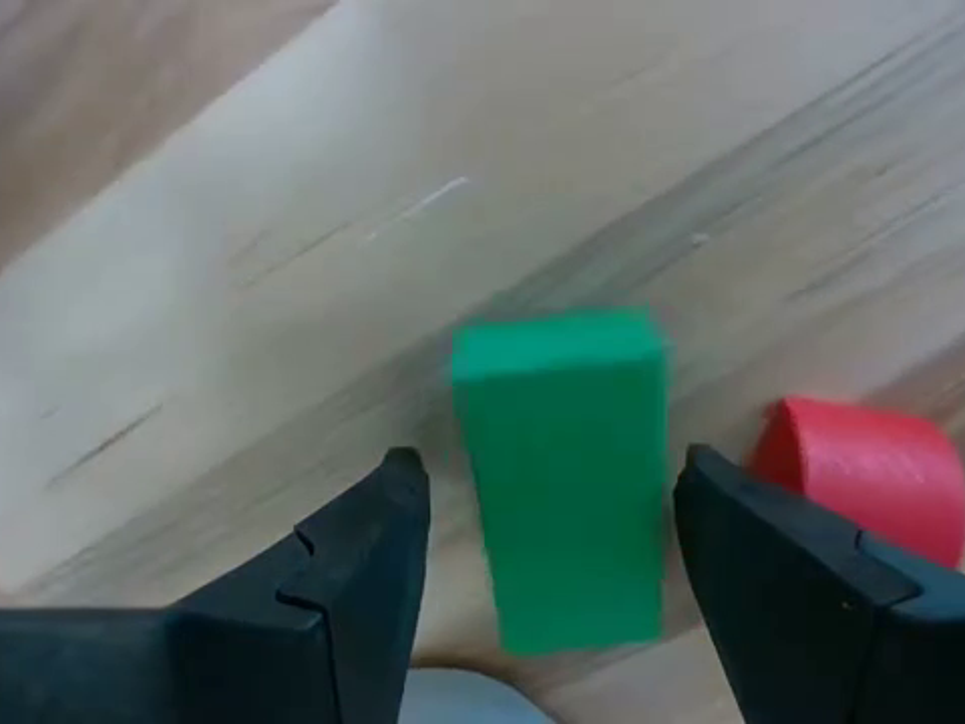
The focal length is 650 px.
TCP proximity winner the green block at (561, 375) vs the red cylinder at (871, 461) - the green block
